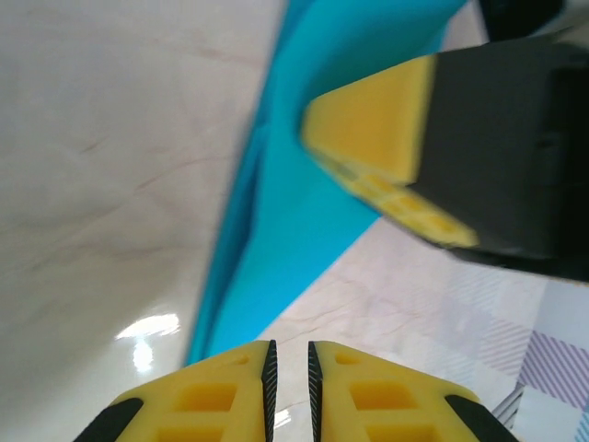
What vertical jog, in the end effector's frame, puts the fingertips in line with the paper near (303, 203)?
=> up by 2.2 cm
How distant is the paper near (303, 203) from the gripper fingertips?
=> 5.6 cm
